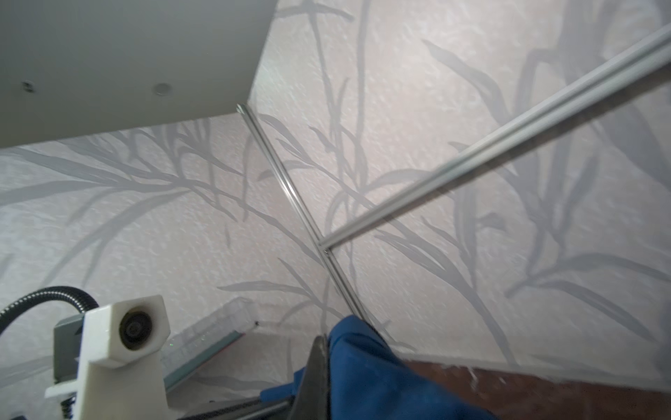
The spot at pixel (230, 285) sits six hundred sixty-one millimetres from the camera.
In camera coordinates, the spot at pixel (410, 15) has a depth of four hundred eleven millimetres.
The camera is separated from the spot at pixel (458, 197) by four hundred sixty-four millimetres.
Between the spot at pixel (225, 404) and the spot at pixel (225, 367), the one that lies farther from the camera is the spot at pixel (225, 367).
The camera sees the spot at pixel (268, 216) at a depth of seven hundred eighty-eight millimetres.
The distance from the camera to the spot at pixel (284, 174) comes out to eight hundred forty-two millimetres.
